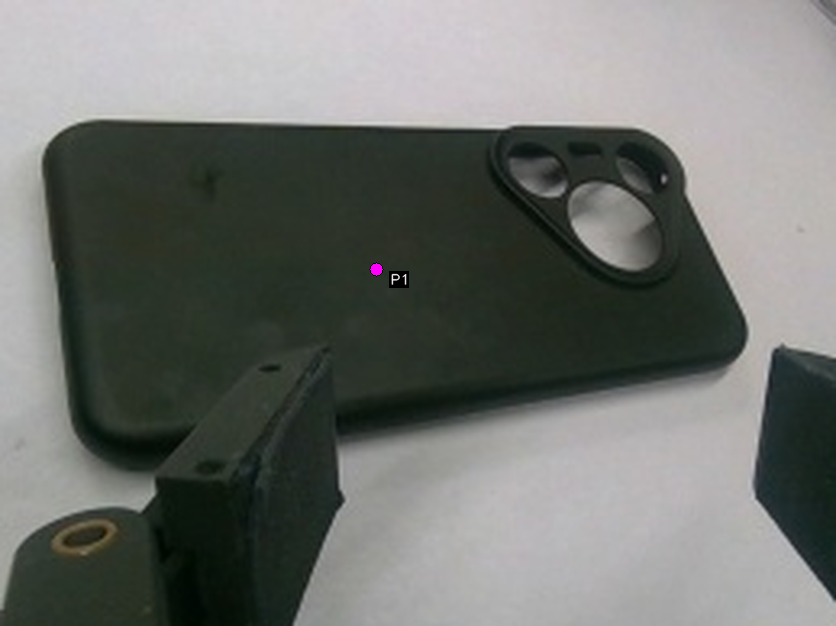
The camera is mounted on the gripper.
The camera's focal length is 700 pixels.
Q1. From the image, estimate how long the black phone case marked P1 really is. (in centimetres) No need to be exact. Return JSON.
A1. {"answer_cm": 16}

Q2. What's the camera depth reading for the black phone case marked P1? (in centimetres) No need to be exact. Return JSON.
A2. {"answer_cm": 16}

